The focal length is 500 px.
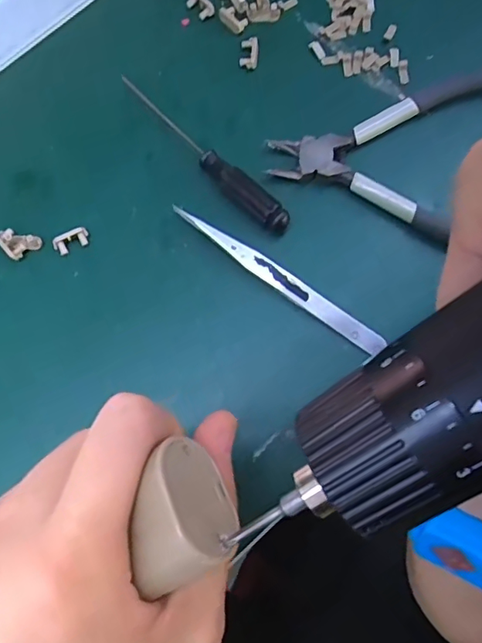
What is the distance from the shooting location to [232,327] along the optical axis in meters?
0.26

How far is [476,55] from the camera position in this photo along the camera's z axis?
25.7 centimetres

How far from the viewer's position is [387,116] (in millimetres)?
275

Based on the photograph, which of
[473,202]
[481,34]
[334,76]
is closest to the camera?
[473,202]

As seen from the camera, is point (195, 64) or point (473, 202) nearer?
point (473, 202)

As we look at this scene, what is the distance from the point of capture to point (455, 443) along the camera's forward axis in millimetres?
92

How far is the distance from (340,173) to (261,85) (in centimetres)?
7.6

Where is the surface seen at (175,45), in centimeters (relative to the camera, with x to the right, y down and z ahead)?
(-3.9, -16.6, 30.2)

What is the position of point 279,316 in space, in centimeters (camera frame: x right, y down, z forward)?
(2.0, -0.3, 26.0)

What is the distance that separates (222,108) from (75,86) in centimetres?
9.0

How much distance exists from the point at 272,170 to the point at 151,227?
0.07m

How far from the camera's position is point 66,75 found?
30.1 cm

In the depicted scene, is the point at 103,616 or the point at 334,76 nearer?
the point at 103,616

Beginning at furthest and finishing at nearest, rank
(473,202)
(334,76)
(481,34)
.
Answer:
1. (334,76)
2. (481,34)
3. (473,202)

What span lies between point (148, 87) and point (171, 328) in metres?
0.15

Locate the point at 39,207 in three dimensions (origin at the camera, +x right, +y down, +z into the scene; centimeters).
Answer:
(-11.4, -6.5, 28.5)

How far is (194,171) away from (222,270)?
0.06m

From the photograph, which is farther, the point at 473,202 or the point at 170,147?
the point at 170,147

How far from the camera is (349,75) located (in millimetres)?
290

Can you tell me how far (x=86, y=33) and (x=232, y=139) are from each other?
0.12 metres

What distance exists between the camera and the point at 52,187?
288 millimetres

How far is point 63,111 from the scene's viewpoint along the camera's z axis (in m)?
0.30

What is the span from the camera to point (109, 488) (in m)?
0.12
